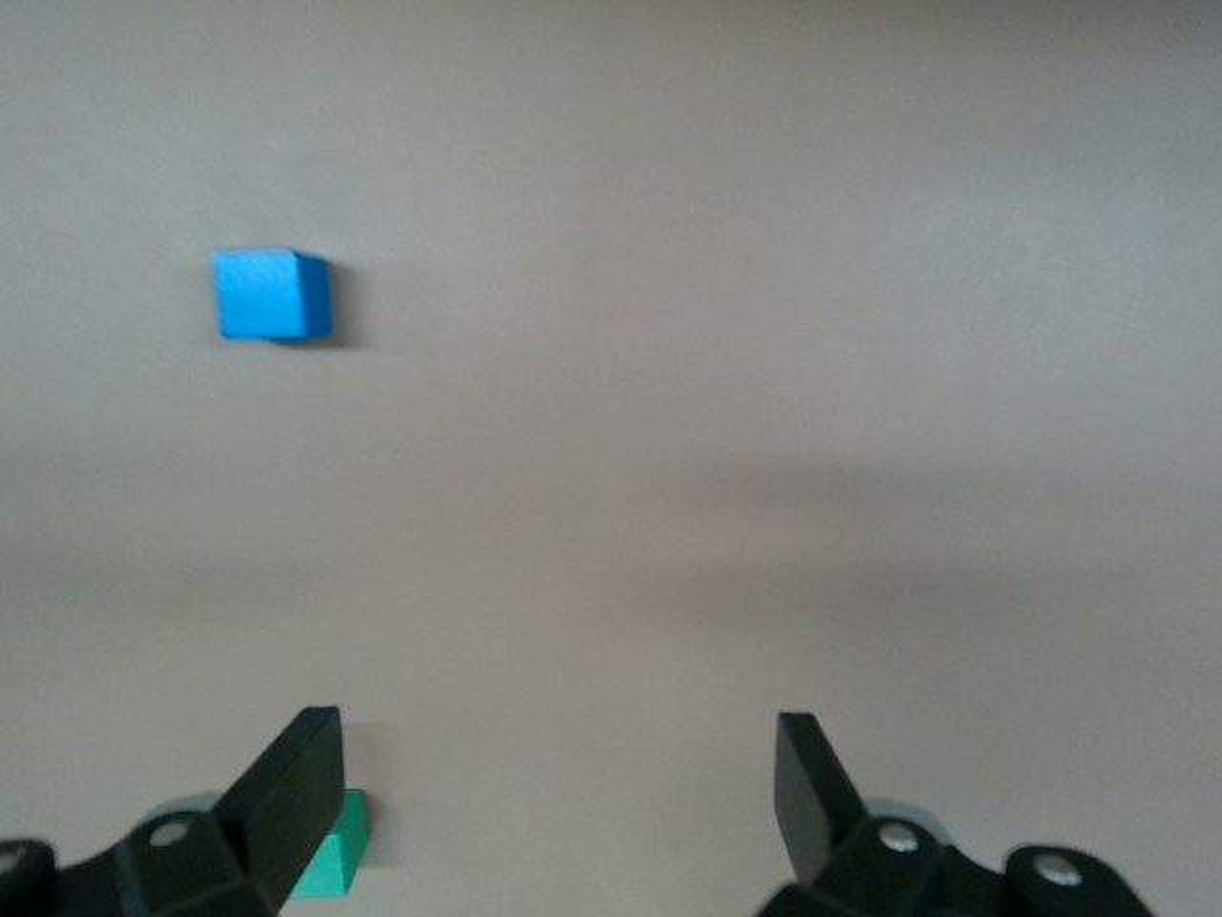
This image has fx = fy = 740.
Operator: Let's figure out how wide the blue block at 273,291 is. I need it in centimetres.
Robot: 6.3 cm
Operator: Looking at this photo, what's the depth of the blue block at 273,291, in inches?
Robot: 16.6 in
